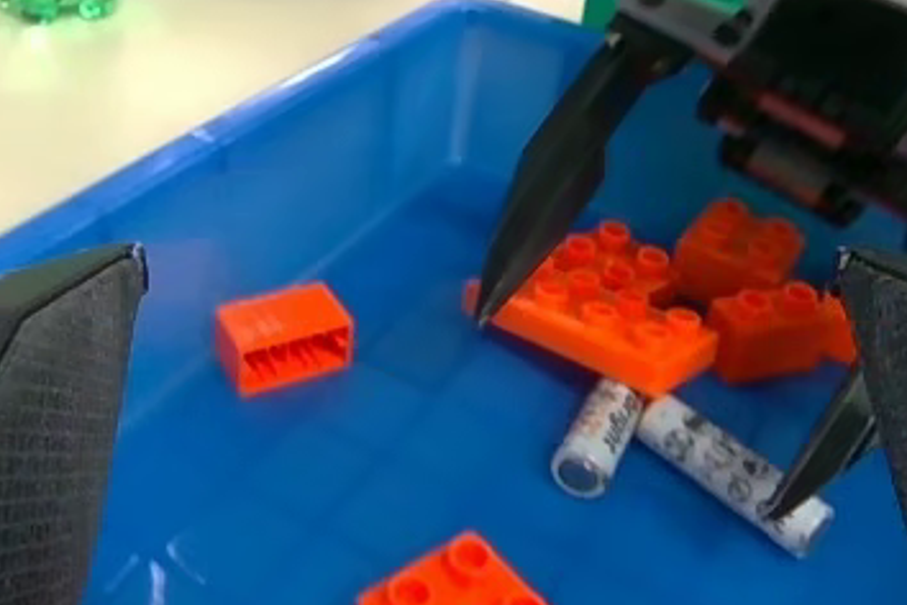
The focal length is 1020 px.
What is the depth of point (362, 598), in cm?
19.3
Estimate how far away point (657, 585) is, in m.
0.212
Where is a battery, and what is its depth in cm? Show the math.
Position in the image: (687, 439)
Edges: (645, 407), (817, 536)
Apparent size = √((817 − 645)² + (536 − 407)²) = 215 px
Physical size ≈ 4.5 cm
Depth = focal length × physical size ÷ apparent size = 1020 × 4.5 ÷ 215 = 21.3 cm
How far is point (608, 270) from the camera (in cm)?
28.2
